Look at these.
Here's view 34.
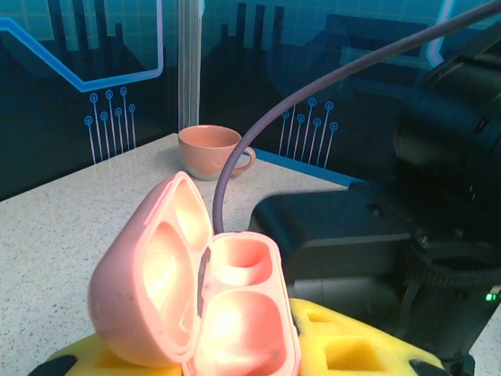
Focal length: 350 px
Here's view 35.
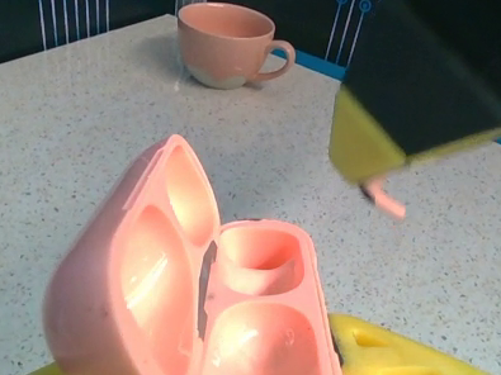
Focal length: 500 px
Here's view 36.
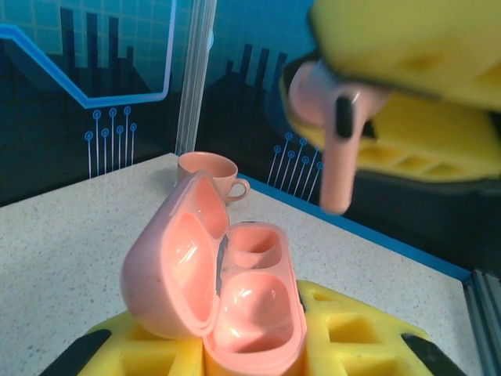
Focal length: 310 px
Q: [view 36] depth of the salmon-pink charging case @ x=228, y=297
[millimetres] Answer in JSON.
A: {"result_mm": 70}
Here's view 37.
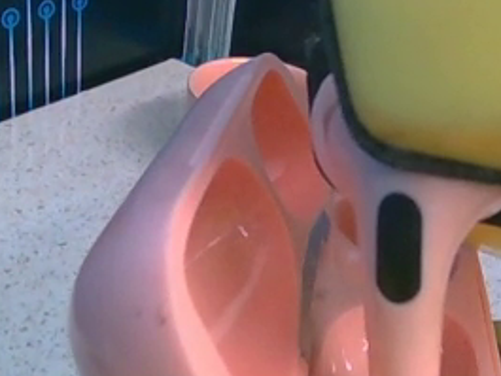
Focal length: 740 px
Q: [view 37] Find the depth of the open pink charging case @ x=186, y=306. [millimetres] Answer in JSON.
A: {"result_mm": 54}
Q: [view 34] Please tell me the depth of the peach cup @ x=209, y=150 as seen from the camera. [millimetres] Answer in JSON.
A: {"result_mm": 599}
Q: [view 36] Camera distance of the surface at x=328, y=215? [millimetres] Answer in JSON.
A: {"result_mm": 704}
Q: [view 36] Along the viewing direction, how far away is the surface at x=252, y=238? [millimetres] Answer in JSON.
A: {"result_mm": 104}
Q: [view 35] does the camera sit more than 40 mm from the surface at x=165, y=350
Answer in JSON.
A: {"result": true}
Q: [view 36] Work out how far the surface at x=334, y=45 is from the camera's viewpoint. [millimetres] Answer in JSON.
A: {"result_mm": 49}
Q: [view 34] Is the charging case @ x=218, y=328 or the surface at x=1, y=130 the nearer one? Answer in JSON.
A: {"result": "charging case @ x=218, y=328"}
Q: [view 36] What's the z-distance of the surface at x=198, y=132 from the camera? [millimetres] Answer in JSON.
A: {"result_mm": 822}
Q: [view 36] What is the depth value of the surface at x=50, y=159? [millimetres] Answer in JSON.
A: {"result_mm": 527}
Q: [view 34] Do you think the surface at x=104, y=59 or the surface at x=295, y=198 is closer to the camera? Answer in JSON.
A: {"result": "surface at x=295, y=198"}
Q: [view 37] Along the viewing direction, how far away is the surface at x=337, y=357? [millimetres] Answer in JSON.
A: {"result_mm": 71}
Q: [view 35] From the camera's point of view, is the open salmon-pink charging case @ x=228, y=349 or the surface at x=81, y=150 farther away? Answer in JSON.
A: {"result": "surface at x=81, y=150"}
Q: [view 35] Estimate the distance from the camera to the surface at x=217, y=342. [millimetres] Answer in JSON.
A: {"result_mm": 72}
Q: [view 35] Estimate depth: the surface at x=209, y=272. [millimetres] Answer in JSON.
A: {"result_mm": 89}
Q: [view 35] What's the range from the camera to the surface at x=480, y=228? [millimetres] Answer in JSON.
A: {"result_mm": 461}
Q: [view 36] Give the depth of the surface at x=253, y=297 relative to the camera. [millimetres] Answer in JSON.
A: {"result_mm": 72}
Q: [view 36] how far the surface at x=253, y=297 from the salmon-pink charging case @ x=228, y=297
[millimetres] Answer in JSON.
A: {"result_mm": 6}
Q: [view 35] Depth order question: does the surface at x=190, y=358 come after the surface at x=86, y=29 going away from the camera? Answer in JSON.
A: {"result": false}
